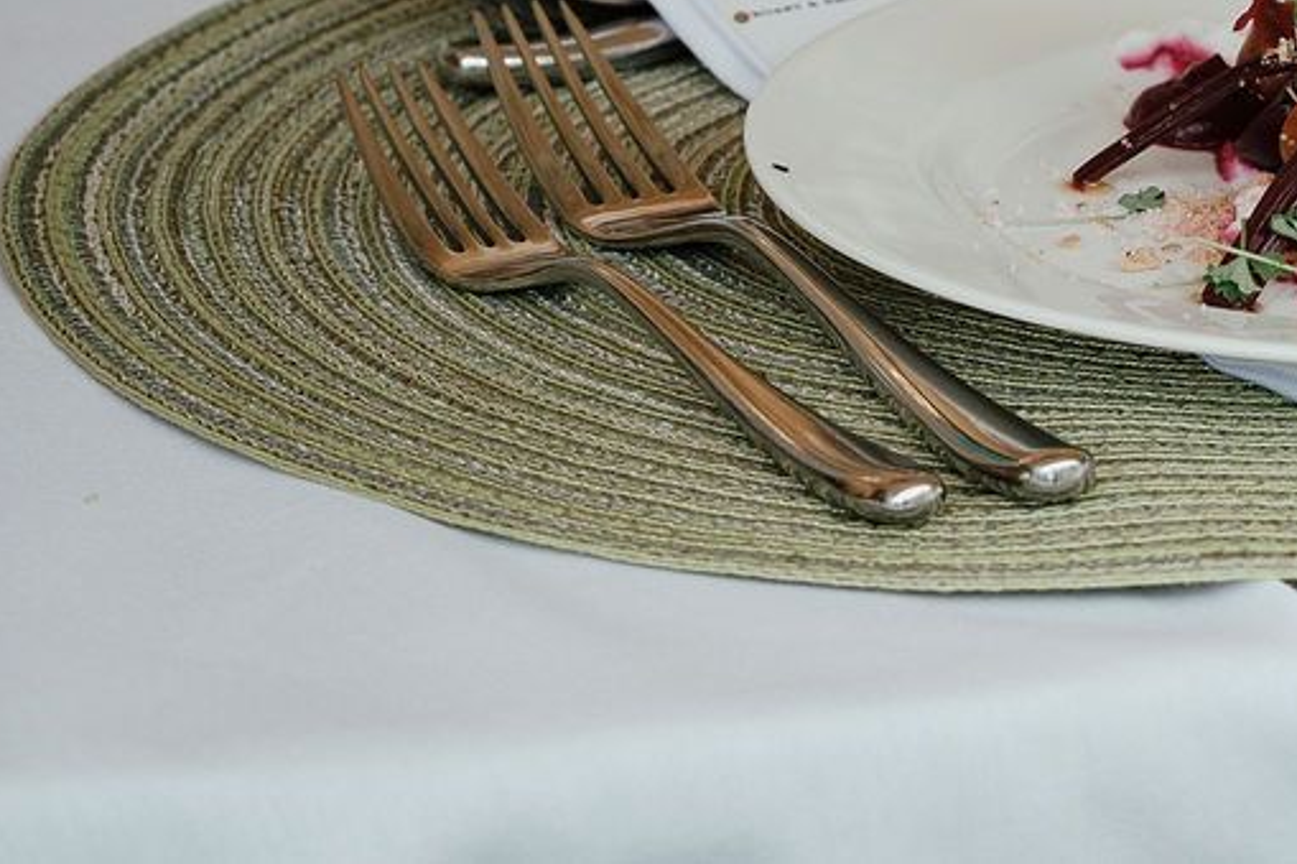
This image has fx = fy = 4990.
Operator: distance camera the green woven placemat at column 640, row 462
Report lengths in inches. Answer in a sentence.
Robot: The camera is separated from the green woven placemat at column 640, row 462 by 29.6 in.
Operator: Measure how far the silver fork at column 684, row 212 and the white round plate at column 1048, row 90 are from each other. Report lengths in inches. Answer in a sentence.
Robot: The vector from the silver fork at column 684, row 212 to the white round plate at column 1048, row 90 has a length of 2.6 in.
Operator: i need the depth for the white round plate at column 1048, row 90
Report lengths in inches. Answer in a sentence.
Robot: The distance between the lens and the white round plate at column 1048, row 90 is 33.1 in.
